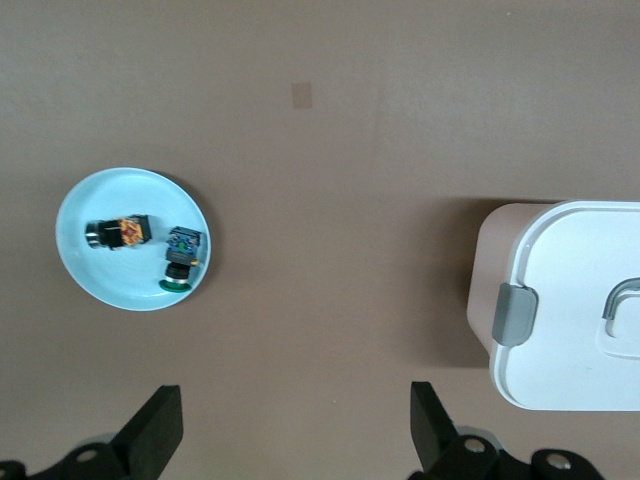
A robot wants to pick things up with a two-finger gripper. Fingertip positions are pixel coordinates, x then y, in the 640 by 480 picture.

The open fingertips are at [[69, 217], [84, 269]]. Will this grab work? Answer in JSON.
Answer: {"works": false, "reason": "misses"}

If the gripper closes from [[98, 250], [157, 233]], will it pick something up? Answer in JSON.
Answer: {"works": true}

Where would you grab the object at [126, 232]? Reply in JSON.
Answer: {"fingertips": [[116, 208], [128, 251]]}

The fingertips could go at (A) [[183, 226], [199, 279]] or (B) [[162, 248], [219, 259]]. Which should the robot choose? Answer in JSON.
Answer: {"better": "B", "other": "off_balance"}

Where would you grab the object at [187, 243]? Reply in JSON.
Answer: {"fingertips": [[159, 267], [188, 303]]}

